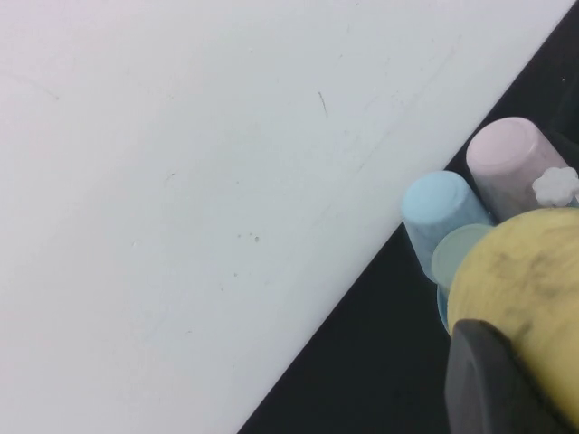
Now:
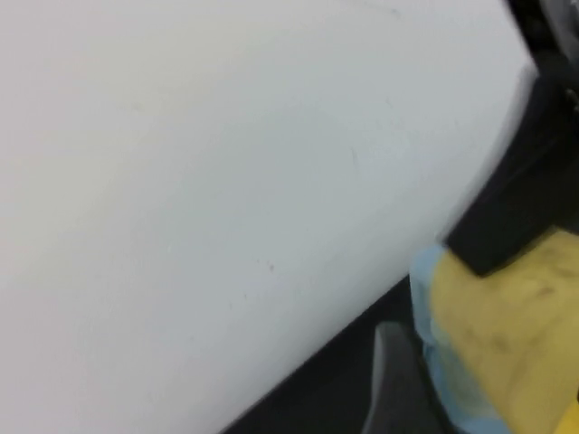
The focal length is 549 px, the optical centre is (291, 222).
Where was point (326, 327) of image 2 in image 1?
[337, 292]
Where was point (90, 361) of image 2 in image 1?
[86, 390]
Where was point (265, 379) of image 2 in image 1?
[285, 361]
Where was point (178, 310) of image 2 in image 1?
[168, 315]
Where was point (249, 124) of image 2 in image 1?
[190, 96]
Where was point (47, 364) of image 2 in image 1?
[40, 404]
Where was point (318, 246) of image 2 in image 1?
[306, 210]
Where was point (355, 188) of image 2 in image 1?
[331, 138]
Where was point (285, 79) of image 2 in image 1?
[217, 35]
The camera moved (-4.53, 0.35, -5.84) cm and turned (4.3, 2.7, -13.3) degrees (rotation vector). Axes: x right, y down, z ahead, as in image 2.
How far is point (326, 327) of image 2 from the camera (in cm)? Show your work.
In image 1: (337, 292)
Lens distortion: small
Without the rotation = (337, 292) rotated by (-4.3, -2.7, 13.3) degrees = (289, 340)
Parallax in x = 289 - 326 = -37 px
Pixels from centre = 289 - 291 = -2 px
Depth = (focal length * move right - pixels from centre * move ahead) / parallax = (549 * (-4.53) - (-2) * (-5.84)) / (-37) = (-2486.97 - 11.68) / (-37) = -2498.65 / (-37) = 67.5 cm
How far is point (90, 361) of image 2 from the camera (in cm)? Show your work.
In image 1: (86, 390)
Lens distortion: small
Without the rotation = (86, 390) rotated by (-4.3, -2.7, 13.3) degrees = (11, 382)
Parallax in x = 11 - 90 = -79 px
Pixels from centre = 11 - 291 = -280 px
Depth = (focal length * move right - pixels from centre * move ahead) / parallax = (549 * (-4.53) - (-280) * (-5.84)) / (-79) = (-2486.97 - 1635.2) / (-79) = -4122.17 / (-79) = 52.2 cm
